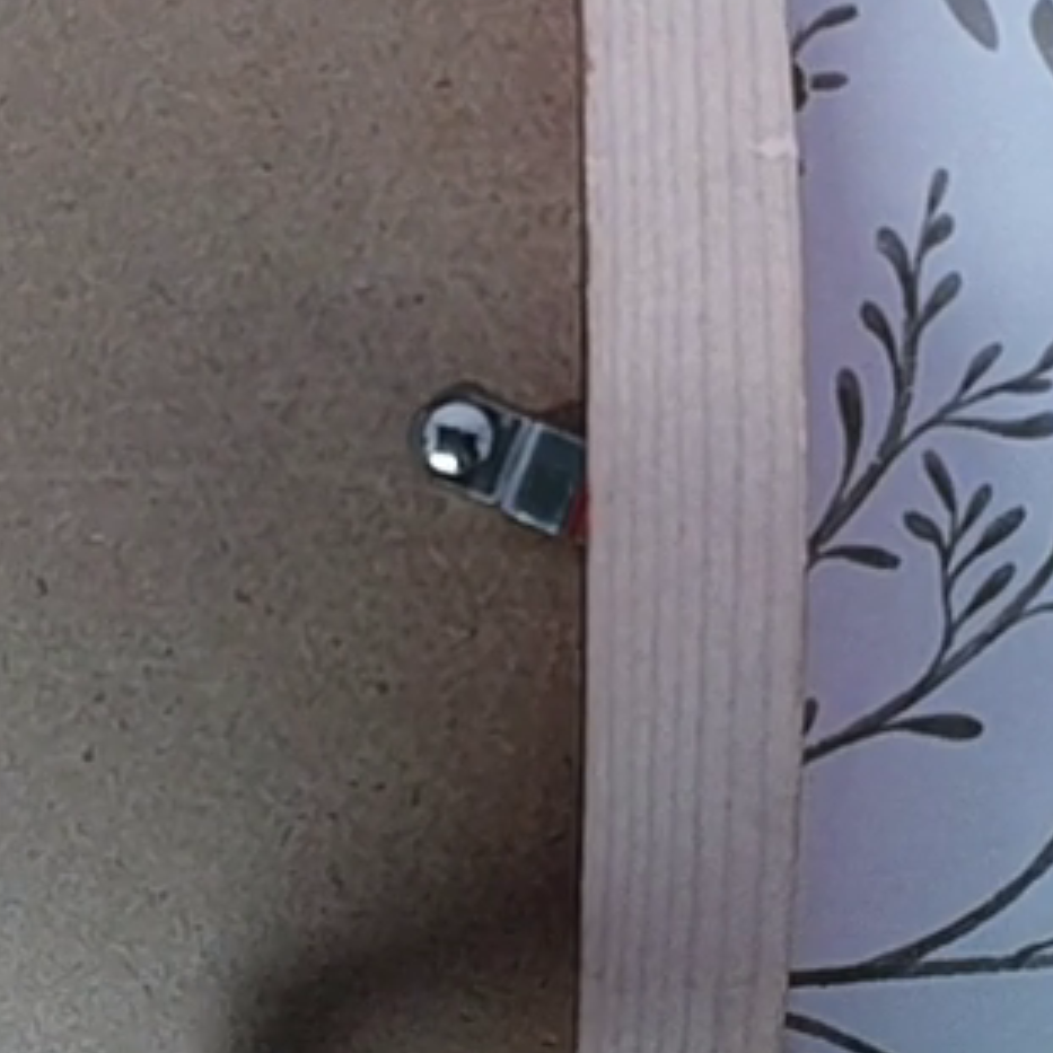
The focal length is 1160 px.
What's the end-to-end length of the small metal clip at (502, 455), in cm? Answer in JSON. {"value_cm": 1.7}
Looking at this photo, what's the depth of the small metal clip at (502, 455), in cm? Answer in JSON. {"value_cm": 10.2}
